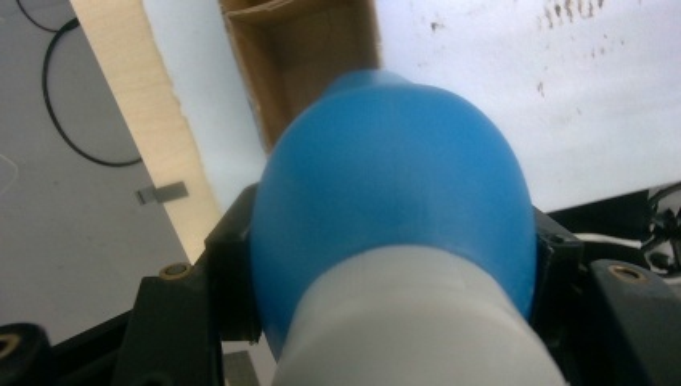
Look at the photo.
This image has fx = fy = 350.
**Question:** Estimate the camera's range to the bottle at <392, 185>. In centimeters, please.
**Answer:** 6.5 cm

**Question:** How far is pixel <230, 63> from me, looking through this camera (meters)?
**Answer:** 0.399 m

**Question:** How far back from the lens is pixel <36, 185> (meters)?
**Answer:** 1.155 m

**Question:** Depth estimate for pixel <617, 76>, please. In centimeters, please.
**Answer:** 40.0 cm

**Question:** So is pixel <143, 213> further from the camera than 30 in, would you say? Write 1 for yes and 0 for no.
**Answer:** 1

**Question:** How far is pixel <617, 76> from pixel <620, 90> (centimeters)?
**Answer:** 1.8 cm

